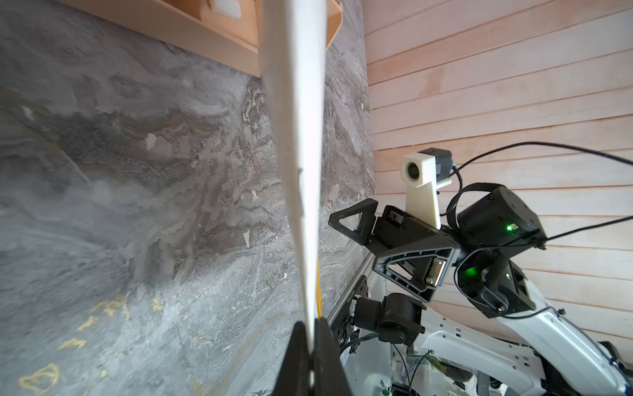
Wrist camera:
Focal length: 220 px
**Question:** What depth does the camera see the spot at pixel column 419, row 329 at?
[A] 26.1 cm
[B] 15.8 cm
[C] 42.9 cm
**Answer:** [C]

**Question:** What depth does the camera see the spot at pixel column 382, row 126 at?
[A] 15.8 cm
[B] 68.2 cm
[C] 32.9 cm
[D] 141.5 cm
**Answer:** [B]

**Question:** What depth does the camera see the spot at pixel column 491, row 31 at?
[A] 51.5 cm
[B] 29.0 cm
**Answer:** [A]

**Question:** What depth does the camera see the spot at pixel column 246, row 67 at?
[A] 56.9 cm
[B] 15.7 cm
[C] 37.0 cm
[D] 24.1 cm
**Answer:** [D]

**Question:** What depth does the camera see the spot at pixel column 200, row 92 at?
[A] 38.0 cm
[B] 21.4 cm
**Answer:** [B]

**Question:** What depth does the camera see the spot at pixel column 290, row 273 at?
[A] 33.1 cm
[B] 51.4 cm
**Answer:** [A]

